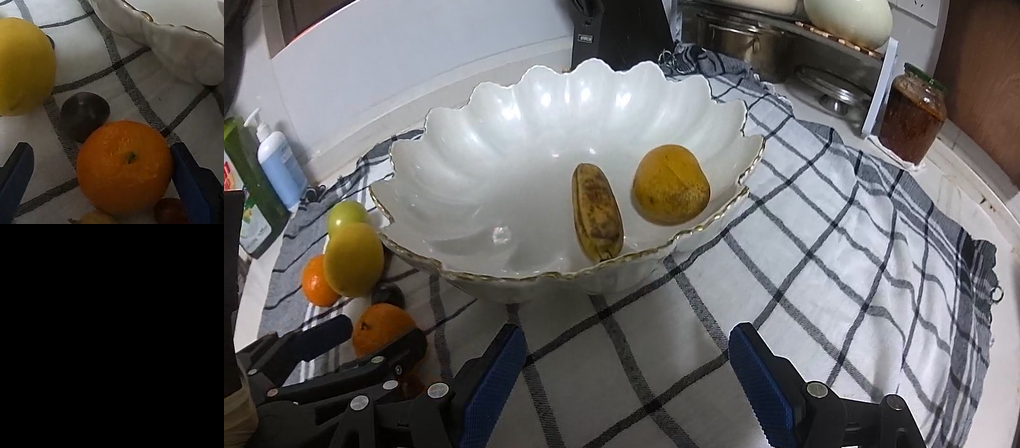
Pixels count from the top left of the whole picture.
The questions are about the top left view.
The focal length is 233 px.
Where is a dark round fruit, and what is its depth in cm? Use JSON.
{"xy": [83, 116], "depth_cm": 12.6}
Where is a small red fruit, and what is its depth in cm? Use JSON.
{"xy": [173, 216], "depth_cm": 9.9}
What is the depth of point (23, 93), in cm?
11.6
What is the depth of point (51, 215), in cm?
11.1
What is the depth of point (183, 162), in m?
0.093
